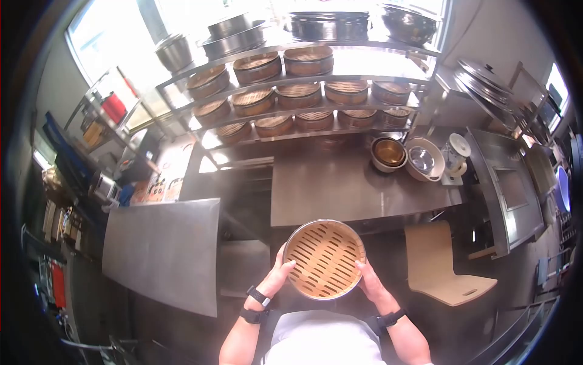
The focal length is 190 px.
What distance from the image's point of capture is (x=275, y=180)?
4.531ft

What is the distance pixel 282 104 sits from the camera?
2.593 ft

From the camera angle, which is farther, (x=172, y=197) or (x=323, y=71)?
(x=172, y=197)

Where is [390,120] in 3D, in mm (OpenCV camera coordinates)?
(481, -332, 873)

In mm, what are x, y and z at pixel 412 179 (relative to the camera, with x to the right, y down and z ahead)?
(634, -19, 920)

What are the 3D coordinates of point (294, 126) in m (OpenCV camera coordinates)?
(-0.034, -0.292, 0.938)

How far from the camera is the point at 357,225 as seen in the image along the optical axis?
1119mm

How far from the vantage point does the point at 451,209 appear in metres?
1.16

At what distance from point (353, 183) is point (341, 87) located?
3.255 feet

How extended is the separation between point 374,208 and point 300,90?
1.72m

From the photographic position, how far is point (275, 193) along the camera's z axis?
4.798 feet

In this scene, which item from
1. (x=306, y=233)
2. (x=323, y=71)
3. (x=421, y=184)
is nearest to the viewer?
(x=306, y=233)

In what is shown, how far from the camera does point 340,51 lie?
2.352ft

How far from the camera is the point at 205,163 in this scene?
44.73 inches

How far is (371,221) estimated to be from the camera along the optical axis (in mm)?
1142

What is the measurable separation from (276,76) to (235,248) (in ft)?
4.91

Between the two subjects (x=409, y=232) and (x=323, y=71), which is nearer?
(x=323, y=71)

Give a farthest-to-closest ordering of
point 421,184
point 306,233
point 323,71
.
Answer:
1. point 421,184
2. point 323,71
3. point 306,233

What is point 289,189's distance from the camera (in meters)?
1.49

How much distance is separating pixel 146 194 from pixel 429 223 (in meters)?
2.00

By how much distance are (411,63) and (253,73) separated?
2.664 ft

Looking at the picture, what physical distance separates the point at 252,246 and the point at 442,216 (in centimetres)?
177.5
